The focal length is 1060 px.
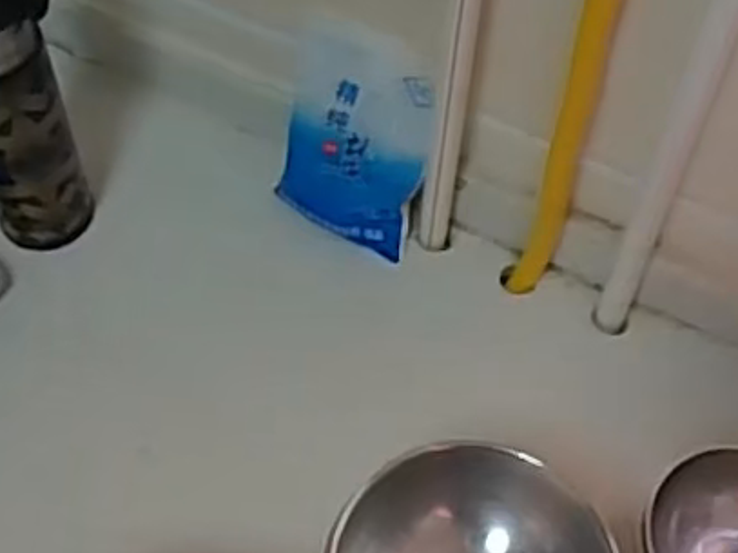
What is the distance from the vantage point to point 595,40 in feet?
1.897

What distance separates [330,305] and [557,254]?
167 mm

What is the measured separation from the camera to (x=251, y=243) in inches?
30.23

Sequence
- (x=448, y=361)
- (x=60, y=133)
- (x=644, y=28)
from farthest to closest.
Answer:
1. (x=448, y=361)
2. (x=60, y=133)
3. (x=644, y=28)

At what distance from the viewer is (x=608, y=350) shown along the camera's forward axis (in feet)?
2.416

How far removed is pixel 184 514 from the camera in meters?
0.736

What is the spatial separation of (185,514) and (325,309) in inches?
6.72

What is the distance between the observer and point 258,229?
77.0 centimetres

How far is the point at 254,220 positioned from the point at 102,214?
11.0 centimetres

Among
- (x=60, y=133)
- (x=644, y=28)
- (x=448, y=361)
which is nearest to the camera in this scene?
(x=644, y=28)

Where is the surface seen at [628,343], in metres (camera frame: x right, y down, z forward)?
(0.180, 0.045, 0.733)

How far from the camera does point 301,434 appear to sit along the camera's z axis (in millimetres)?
759

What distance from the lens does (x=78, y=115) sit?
834mm

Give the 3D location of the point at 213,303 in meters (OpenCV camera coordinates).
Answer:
(-0.112, 0.018, 0.764)

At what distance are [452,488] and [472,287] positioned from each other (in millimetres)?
257

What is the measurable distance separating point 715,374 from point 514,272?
0.499 feet

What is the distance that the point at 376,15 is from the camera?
671mm

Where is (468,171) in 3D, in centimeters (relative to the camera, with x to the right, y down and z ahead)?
(7.1, -7.6, 74.8)

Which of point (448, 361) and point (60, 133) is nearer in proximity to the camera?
point (60, 133)

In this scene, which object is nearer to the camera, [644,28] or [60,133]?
[644,28]

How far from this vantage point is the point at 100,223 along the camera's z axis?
29.96 inches

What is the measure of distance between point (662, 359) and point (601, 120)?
0.603 feet
